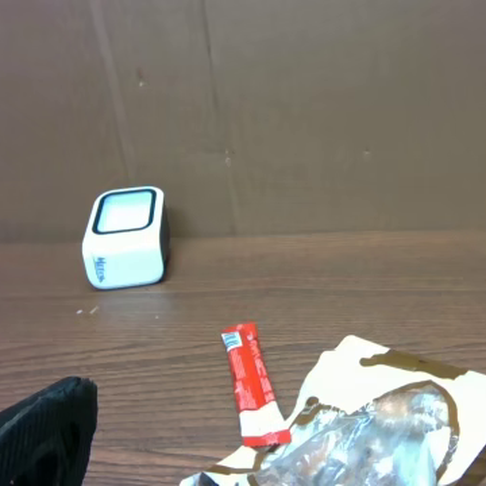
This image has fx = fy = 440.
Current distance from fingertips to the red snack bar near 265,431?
About 0.232 m
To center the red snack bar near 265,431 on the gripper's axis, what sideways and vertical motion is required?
Left: 0.031 m / down: 0.175 m
